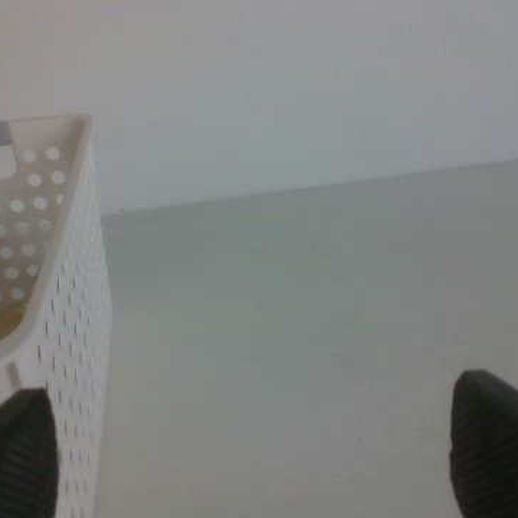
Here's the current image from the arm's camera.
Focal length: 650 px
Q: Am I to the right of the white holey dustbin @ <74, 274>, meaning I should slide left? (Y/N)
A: Y
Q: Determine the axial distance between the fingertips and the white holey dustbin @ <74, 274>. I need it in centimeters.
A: 18.3 cm
